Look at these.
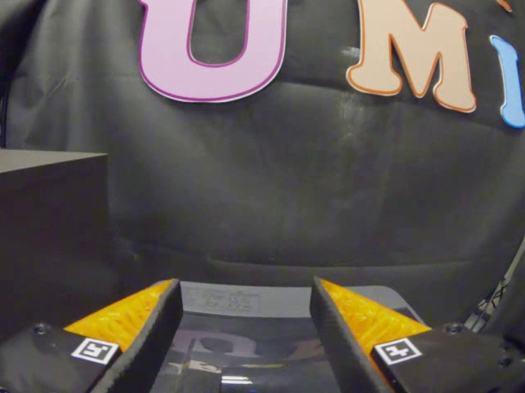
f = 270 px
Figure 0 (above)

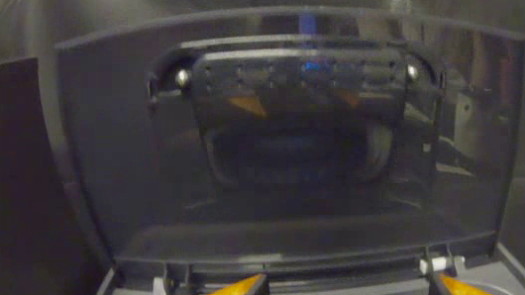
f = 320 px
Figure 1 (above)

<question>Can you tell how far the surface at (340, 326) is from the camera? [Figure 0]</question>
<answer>around 9.6 cm</answer>
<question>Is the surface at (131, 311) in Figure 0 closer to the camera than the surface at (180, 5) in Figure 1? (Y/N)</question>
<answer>Y</answer>
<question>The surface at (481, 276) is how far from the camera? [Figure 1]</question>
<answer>around 20.1 cm</answer>
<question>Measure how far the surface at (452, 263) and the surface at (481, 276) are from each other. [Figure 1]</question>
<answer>around 2.9 cm</answer>
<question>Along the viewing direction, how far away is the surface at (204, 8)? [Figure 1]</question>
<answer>around 37.2 cm</answer>
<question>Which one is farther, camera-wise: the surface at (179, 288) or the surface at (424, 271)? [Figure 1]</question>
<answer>the surface at (179, 288)</answer>
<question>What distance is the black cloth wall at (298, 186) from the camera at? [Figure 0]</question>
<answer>around 44.3 cm</answer>
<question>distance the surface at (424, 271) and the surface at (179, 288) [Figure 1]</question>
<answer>around 21.1 cm</answer>
